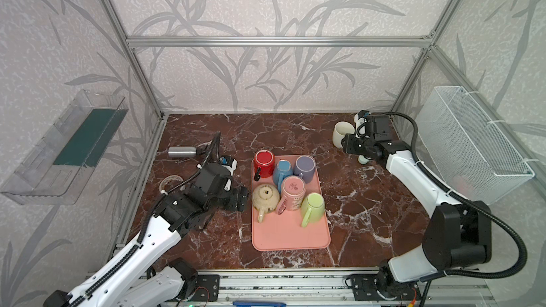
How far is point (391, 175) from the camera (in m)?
1.018
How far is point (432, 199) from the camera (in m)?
0.481
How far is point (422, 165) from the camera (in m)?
0.547
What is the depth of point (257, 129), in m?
1.178
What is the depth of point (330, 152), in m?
1.090
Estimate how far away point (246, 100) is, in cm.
123.3
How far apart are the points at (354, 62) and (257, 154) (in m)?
0.586
